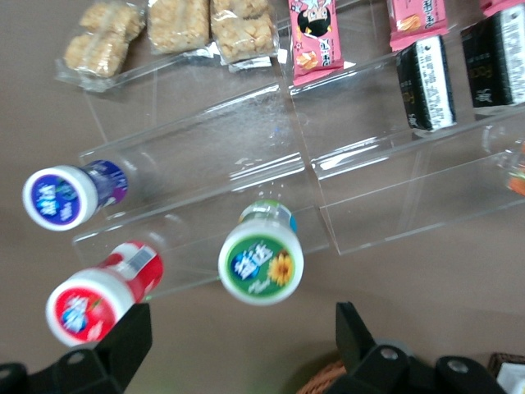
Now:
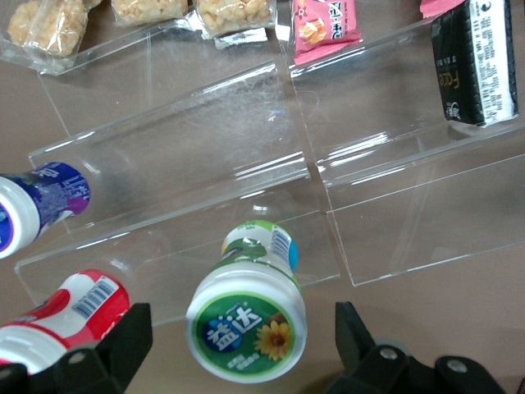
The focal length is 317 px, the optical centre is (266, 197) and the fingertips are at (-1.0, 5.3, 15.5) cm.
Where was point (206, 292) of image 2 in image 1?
[233, 237]
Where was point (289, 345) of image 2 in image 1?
[291, 274]
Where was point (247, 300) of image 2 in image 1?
[263, 239]
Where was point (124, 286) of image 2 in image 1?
[160, 254]
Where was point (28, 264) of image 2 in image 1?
[82, 239]
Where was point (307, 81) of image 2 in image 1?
[303, 98]
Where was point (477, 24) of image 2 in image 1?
[423, 59]
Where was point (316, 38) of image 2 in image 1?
[310, 65]
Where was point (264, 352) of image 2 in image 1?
[274, 279]
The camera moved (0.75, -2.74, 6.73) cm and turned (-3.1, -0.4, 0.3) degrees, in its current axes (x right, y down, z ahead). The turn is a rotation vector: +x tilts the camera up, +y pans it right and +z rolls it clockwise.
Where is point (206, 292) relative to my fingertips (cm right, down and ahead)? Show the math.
Match in image 1: (233, 237)
Lens distortion: small
Without the rotation = (233, 237) rotated by (3.1, 0.4, -0.3) degrees = (236, 220)
Shift in y = 220 − 292 = -72 px
Pixels from centre = 220 − 197 = 23 px
Depth = (focal length × move down − pixels from centre × move ahead) ÷ shift = (317 × (-2.74) − 23 × 6.73) ÷ (-72) = (-868.58 − 154.79) ÷ (-72) = -1023.37 ÷ (-72) = 14.2 cm
Right of the camera = (x − centre x) × depth ÷ focal length = (206 − 266) × 14.2 ÷ 317 = -2.7 cm
Down from the camera = (y − centre y) × depth ÷ focal length = (292 − 197) × 14.2 ÷ 317 = 4.3 cm
Offset = (right, down, depth) − fingertips = (-2.7, 4.3, 14.2) − (-1.0, 5.3, 15.5) = (-1.7, -1.0, -1.3) cm
Would closing now pinch that exact spot? maybe
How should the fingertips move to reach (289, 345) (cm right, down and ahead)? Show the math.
Match in image 1: (291, 274)
Lens distortion: small
Without the rotation = (291, 274) rotated by (3.1, 0.4, -0.3) degrees = (293, 256)
Shift in y = 256 − 345 = -89 px
Pixels from centre = 256 − 197 = 59 px
Depth = (focal length × move down − pixels from centre × move ahead) ÷ shift = (317 × (-2.74) − 59 × 6.73) ÷ (-89) = (-868.58 − 397.07) ÷ (-89) = -1265.65 ÷ (-89) = 14.2 cm
Right of the camera = (x − centre x) × depth ÷ focal length = (289 − 266) × 14.2 ÷ 317 = 1.0 cm
Down from the camera = (y − centre y) × depth ÷ focal length = (345 − 197) × 14.2 ÷ 317 = 6.6 cm
Offset = (right, down, depth) − fingertips = (1.0, 6.6, 14.2) − (-1.0, 5.3, 15.5) = (2.0, 1.3, -1.3) cm
Would closing now pinch that exact spot? maybe
